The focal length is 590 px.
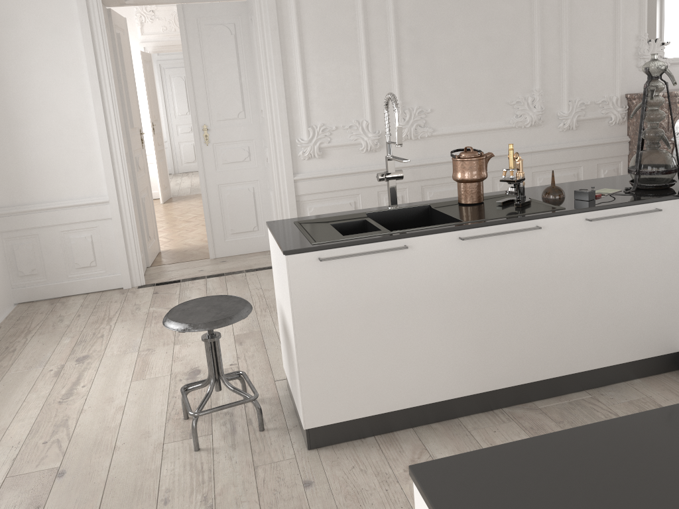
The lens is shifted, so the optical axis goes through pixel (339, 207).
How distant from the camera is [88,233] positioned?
494 cm

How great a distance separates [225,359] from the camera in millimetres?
3468

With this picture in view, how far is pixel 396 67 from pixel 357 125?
0.63 meters

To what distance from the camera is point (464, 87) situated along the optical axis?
550 centimetres

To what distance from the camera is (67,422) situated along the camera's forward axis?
9.53ft

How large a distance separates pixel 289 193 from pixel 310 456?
3028 millimetres

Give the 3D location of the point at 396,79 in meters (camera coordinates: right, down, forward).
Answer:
(0.51, -1.16, 5.31)

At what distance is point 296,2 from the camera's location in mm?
4994

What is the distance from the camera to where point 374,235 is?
2446mm

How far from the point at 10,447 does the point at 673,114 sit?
19.0 ft

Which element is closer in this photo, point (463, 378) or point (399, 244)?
point (399, 244)

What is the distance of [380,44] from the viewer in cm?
525

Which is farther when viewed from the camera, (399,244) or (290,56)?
(290,56)

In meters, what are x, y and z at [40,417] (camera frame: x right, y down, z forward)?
(-1.52, 1.07, 2.98)

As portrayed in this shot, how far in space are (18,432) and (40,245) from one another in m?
2.34

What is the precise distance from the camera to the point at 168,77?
13434 millimetres

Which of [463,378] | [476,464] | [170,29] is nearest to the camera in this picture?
[476,464]

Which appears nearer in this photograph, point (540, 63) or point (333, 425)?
point (333, 425)

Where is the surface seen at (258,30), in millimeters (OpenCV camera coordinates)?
(-685, -1504, 4983)

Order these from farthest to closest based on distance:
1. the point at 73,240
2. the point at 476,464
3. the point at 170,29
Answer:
the point at 170,29, the point at 73,240, the point at 476,464

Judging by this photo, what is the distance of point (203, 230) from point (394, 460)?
5.20 metres

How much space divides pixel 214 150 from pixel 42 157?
1.50 meters

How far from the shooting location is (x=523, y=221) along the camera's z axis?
2554 mm
